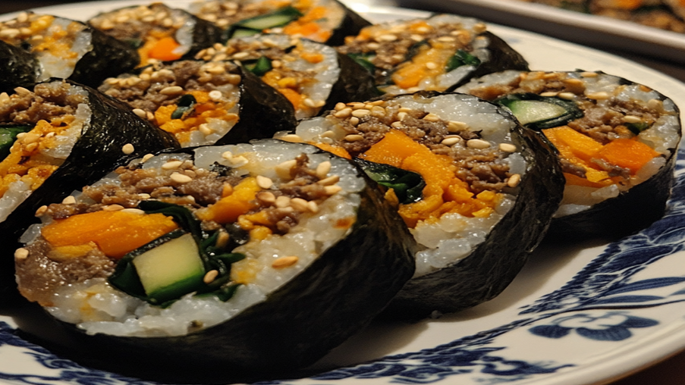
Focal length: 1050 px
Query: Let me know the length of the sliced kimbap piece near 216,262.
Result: ~0.054 metres
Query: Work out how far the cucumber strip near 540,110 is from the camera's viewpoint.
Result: ~0.185 metres
